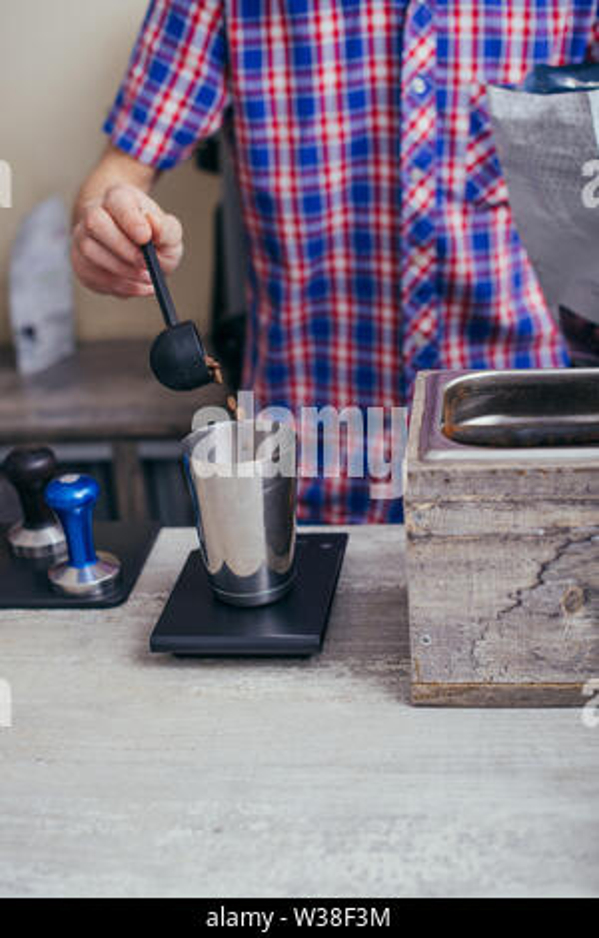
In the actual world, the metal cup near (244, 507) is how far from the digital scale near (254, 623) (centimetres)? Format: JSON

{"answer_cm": 10}

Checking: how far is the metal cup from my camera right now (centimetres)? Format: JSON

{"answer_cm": 139}

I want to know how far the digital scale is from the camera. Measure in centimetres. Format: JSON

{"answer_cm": 141}

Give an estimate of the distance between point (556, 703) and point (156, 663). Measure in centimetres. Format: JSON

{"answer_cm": 34}

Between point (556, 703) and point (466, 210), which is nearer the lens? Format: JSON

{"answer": "point (556, 703)"}

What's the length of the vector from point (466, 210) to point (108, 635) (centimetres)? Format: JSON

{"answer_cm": 77}

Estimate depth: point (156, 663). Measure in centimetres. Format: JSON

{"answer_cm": 141}

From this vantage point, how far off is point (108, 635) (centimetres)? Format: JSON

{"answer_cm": 145}

